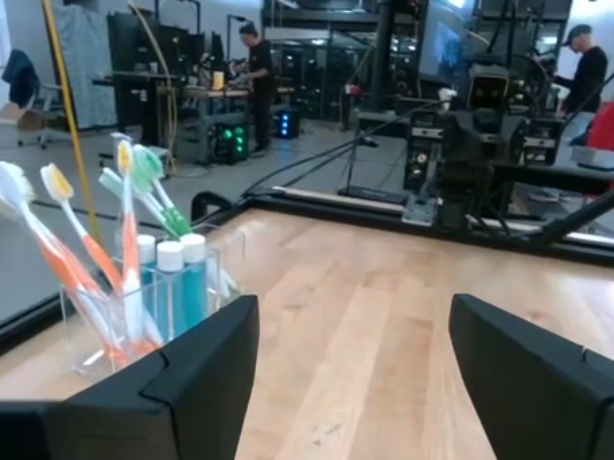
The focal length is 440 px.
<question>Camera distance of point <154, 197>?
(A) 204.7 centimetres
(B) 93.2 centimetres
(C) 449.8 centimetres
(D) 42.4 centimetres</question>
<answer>D</answer>
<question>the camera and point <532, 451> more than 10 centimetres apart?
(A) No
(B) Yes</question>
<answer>A</answer>
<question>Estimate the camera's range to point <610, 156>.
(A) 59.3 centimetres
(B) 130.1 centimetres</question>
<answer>B</answer>
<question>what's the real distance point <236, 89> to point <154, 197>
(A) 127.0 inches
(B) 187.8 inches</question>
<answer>B</answer>
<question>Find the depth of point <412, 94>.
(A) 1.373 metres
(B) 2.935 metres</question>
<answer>A</answer>
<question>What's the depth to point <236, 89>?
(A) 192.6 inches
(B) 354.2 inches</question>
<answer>A</answer>
